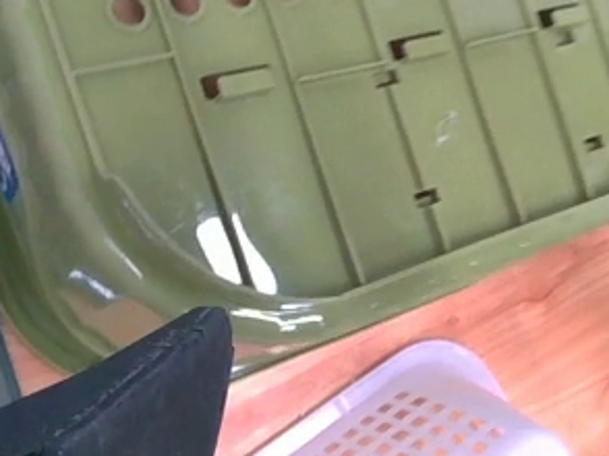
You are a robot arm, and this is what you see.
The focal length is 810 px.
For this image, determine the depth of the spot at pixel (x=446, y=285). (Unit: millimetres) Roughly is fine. Around 254 millimetres
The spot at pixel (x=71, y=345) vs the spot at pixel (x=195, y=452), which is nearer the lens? The spot at pixel (x=195, y=452)
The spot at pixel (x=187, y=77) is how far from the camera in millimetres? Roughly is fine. Around 232 millimetres
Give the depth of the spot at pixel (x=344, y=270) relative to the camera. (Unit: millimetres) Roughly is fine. Around 241 millimetres
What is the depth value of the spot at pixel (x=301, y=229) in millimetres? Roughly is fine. Around 238 millimetres
